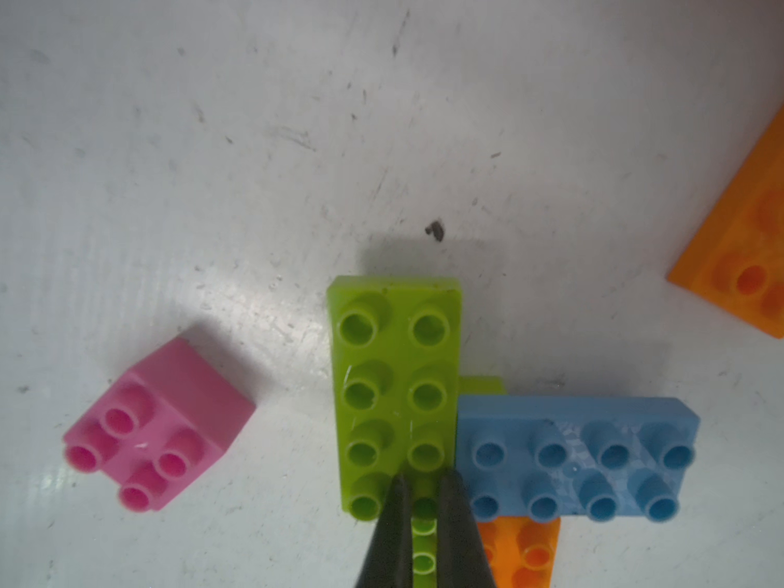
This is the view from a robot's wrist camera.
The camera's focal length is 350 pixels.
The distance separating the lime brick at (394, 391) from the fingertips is 1.2 inches.
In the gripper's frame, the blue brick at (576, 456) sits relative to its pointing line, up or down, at 0.4 inches up.
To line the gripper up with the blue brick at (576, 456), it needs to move 1.7 inches right.
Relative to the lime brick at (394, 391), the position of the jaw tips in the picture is lower.
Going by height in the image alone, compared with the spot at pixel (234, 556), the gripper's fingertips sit higher.
